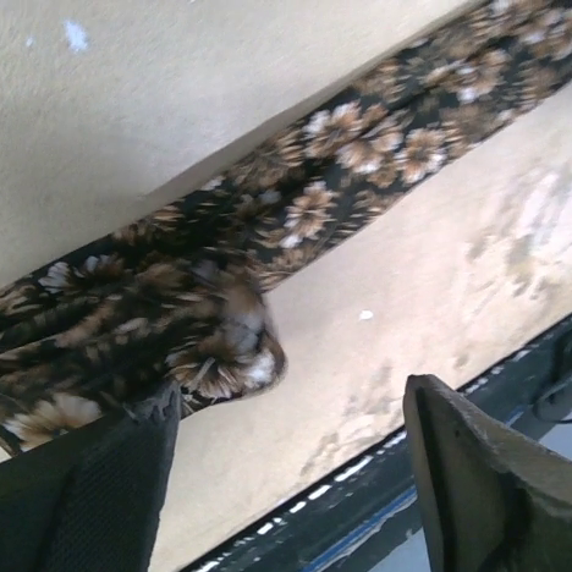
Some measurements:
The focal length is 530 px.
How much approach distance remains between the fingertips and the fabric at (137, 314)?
0.009 meters
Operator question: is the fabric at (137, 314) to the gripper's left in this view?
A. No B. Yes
B
